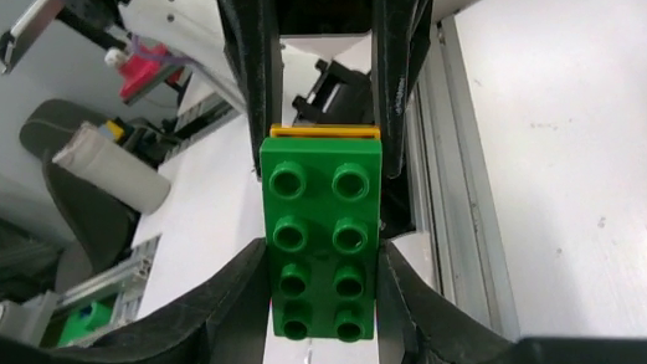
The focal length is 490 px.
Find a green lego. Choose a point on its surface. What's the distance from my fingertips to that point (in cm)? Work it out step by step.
Where the fingertips would meet: at (323, 251), depth ≈ 14.9 cm
Green lego: at (322, 183), depth ≈ 12.8 cm
Ahead = object depth - fingertip depth = 12.8 - 14.9 = -2.1 cm
Right of the fingertips ≈ 0.1 cm
Down from the fingertips ≈ -2.1 cm
Total distance = √(ahead² + right² + down²) = √((-2.1)² + 0.1² + (-2.1)²) = 3.0 cm
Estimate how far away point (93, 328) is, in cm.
81.1
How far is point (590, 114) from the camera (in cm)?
45.3
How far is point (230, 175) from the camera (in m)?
0.81
